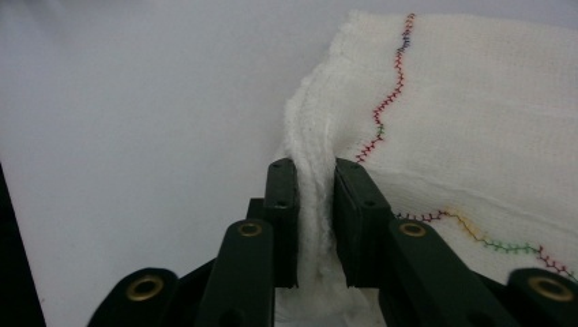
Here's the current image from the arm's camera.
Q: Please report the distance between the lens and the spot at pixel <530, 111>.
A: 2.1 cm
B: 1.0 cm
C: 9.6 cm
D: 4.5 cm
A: C: 9.6 cm
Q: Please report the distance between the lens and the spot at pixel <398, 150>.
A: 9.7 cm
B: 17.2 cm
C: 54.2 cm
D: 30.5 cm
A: A: 9.7 cm
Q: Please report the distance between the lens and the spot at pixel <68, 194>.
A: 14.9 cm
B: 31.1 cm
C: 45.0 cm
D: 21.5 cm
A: A: 14.9 cm
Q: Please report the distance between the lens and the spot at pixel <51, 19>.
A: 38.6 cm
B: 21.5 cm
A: B: 21.5 cm
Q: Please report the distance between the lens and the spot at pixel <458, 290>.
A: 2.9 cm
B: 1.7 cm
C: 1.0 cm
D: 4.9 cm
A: D: 4.9 cm
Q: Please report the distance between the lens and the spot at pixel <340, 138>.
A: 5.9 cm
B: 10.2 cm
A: B: 10.2 cm
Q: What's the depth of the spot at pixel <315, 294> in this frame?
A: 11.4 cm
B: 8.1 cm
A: B: 8.1 cm
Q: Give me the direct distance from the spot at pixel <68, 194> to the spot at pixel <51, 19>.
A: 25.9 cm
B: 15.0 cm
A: B: 15.0 cm
